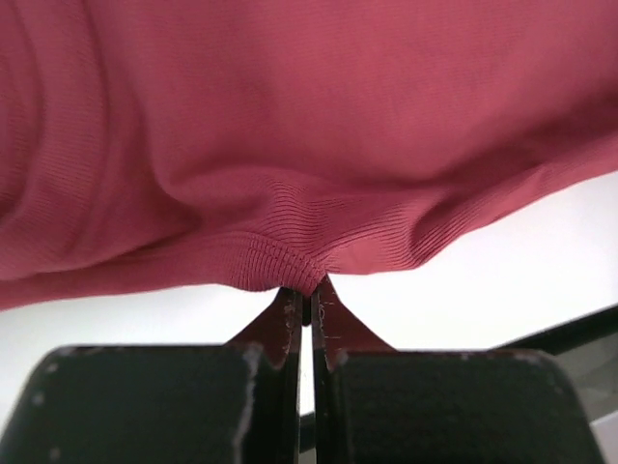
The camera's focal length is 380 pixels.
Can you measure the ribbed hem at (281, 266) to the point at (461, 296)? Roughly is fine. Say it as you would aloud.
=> Seventeen centimetres.
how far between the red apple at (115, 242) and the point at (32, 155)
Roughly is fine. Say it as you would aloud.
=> Red apple not found.
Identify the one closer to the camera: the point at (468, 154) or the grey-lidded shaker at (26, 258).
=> Not in frame.
